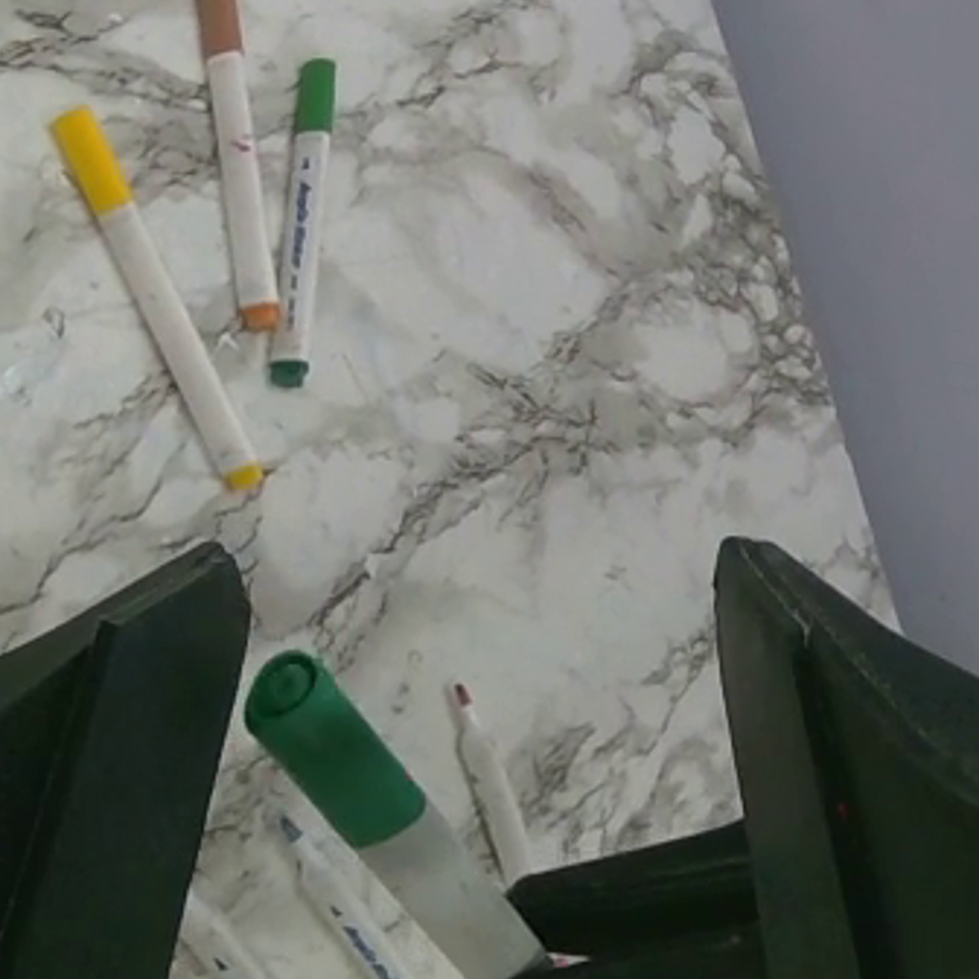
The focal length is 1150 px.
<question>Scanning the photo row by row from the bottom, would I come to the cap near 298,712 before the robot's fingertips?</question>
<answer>yes</answer>
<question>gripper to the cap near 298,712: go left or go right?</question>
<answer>left</answer>
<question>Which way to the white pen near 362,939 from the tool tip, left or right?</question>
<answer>left</answer>
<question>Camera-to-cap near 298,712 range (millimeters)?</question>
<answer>about 143 millimeters</answer>
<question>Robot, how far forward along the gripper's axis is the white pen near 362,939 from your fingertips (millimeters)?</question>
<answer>about 23 millimeters</answer>
